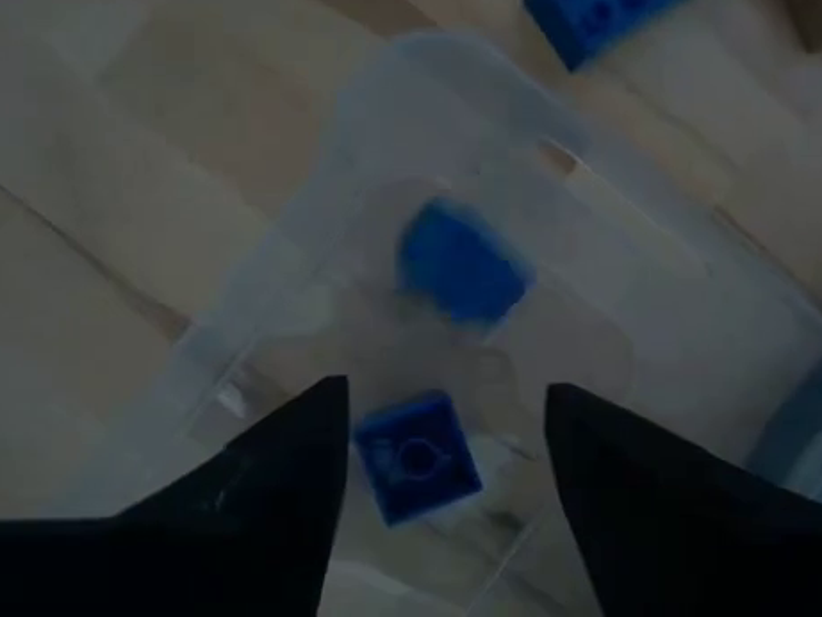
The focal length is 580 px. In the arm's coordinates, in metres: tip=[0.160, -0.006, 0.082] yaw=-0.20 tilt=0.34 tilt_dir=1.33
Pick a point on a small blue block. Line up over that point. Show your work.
Small blue block: at (419, 466)
Spot straight below the gripper: (425, 347)
Error right in the image ≈ -0.003 m
Error up in the image ≈ -0.034 m
Image right, in the arm's axes = (cos(yaw), sin(yaw)) = (cos(-0.20), sin(-0.20)) = (0.980, -0.199)
Image up, in the arm's axes = (-sin(yaw), cos(yaw)) = (0.199, 0.980)
Move = error right · image right + error up · image up = -0.003 · (0.980, -0.199) + (-0.034) · (0.199, 0.980) = (-0.010, -0.033) m
New position = tip + move = (0.160, -0.006) + (-0.010, -0.033) = (0.150, -0.039) m
Length of the move = √((-0.010)² + (-0.033)²) = 0.034 m
Already lined up (within 0.02 m)? 0.034 ≥ 0.02, so no
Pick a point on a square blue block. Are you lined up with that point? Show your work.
Square blue block: at (459, 268)
Spot straight below the gripper: (425, 347)
Error right in the image ≈ 0.009 m
Error up in the image ≈ 0.027 m
Image right, in the arm's axes = (cos(yaw), sin(yaw)) = (cos(-0.20), sin(-0.20)) = (0.980, -0.199)
Image up, in the arm's axes = (-sin(yaw), cos(yaw)) = (0.199, 0.980)
Move = error right · image right + error up · image up = 0.009 · (0.980, -0.199) + 0.027 · (0.199, 0.980) = (0.014, 0.025) m
New position = tip + move = (0.160, -0.006) + (0.014, 0.025) = (0.174, 0.019) m
Length of the move = √(0.014² + 0.025²) = 0.029 m
Lined up (within 0.02 m)? 0.029 ≥ 0.02, so no
